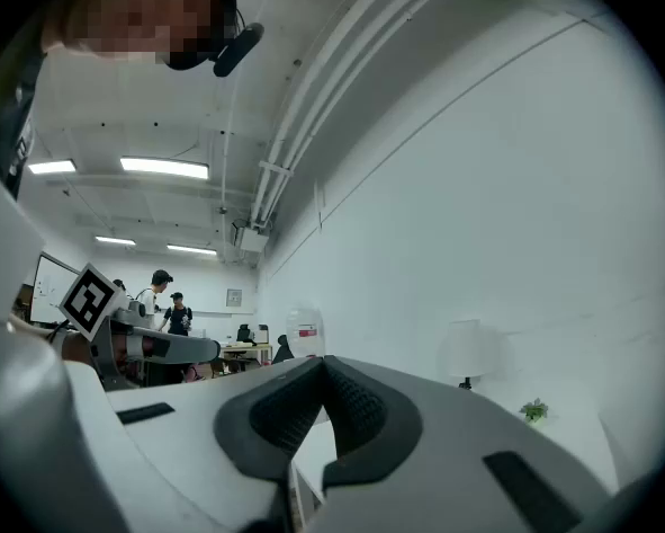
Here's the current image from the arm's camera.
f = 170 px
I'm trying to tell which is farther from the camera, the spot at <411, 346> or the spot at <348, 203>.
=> the spot at <348, 203>
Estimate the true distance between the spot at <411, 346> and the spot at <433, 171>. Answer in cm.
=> about 89 cm
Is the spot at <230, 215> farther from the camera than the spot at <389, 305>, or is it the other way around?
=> the spot at <230, 215>
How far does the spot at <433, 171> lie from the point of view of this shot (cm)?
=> about 75 cm
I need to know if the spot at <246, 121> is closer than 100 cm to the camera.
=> no
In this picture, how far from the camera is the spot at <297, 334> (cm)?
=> about 140 cm
